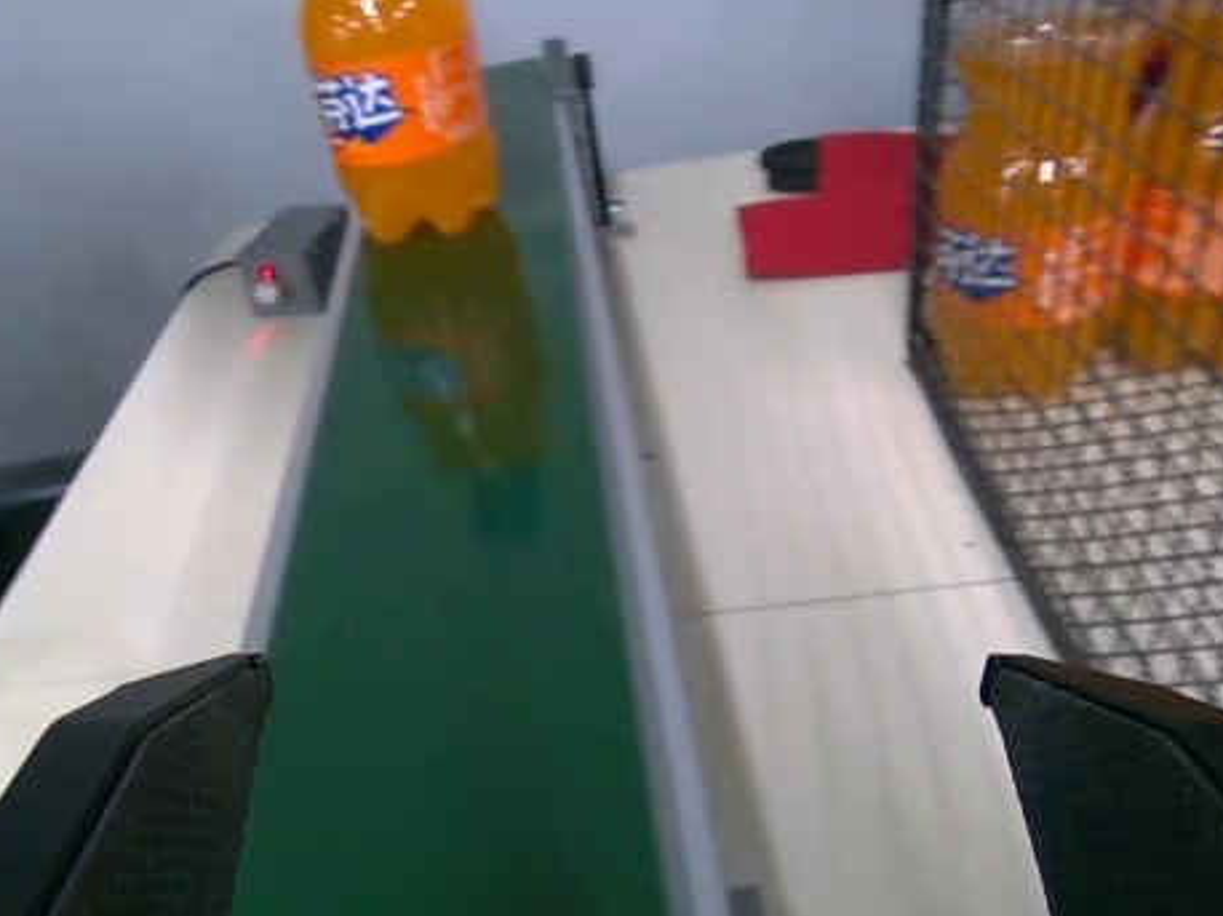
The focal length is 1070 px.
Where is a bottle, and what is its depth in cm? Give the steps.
Position in the image: (391, 60)
Edges: (322, 106), (479, 75)
Size in pixels = sqrt((479 - 322)**2 + (106 - 75)**2) = 160 px
Real size ~ 5.9 cm
Depth = focal length * real size / size in pixels = 1070 * 5.9 / 160 = 39.5 cm
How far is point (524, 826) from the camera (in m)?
0.181
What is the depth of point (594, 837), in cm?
17.7
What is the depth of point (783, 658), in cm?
30.3
